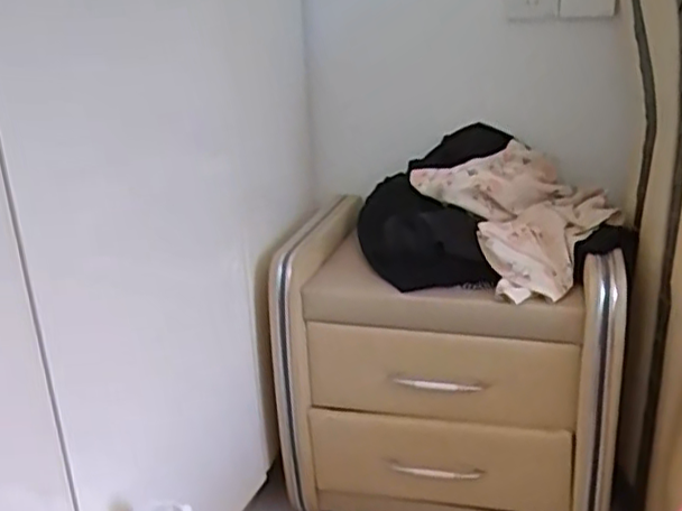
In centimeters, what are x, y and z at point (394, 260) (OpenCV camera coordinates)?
(7.7, 0.7, 104.6)

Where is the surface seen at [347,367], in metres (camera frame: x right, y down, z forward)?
(0.010, 0.174, 1.129)

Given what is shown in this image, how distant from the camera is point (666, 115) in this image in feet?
2.437

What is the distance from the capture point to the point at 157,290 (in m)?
0.859

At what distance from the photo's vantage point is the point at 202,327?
2.938 feet

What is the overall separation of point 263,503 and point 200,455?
0.129 m

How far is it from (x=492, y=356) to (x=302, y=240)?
35.6 cm

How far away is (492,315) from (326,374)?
10.62 inches

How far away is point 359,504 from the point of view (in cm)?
116.3

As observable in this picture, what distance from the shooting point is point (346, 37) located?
0.748 meters

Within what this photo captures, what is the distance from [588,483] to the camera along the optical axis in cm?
97.9

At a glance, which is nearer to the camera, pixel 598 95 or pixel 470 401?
pixel 598 95

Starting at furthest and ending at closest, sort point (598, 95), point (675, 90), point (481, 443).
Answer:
point (481, 443) > point (598, 95) > point (675, 90)

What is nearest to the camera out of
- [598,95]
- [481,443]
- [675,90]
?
[675,90]

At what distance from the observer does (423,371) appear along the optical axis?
3.713 feet

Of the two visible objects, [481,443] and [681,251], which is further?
[481,443]

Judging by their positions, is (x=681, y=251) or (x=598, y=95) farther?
(x=598, y=95)

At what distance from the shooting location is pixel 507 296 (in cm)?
105.5

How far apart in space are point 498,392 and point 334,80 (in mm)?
571

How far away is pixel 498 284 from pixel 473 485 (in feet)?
1.077

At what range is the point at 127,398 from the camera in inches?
39.54

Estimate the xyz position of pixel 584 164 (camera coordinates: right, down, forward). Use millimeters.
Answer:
(359, -134, 1066)

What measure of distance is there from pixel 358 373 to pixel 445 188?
337mm
